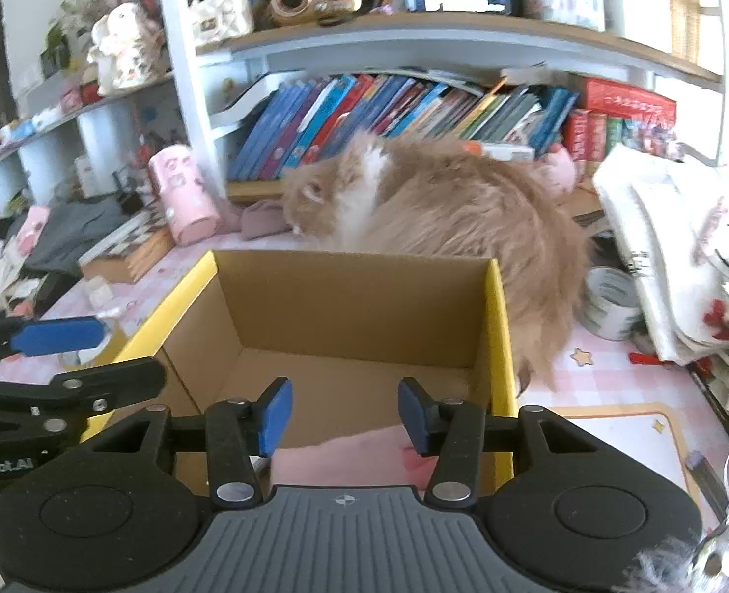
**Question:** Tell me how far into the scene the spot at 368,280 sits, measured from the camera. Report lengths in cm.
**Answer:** The camera is 28.5 cm from the spot at 368,280.

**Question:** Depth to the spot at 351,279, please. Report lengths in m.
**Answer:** About 0.288 m.

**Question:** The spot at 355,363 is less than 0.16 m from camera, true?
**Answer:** no

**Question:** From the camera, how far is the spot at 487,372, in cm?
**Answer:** It's about 22.7 cm away.

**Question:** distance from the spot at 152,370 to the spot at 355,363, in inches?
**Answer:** Around 9.0 in.

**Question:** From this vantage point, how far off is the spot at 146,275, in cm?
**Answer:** Somewhere near 51.1 cm.

